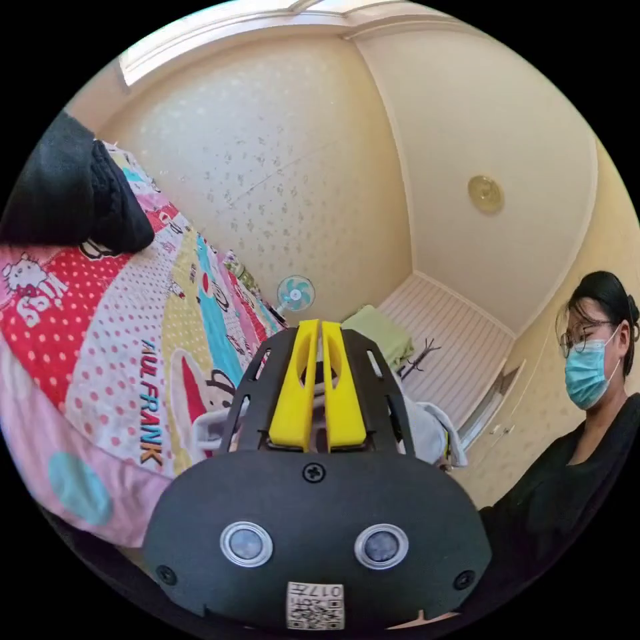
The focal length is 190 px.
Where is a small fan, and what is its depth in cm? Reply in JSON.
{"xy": [294, 292], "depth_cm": 216.7}
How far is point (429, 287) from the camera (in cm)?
360.2
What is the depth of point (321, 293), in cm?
281.2
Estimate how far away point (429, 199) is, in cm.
230.3
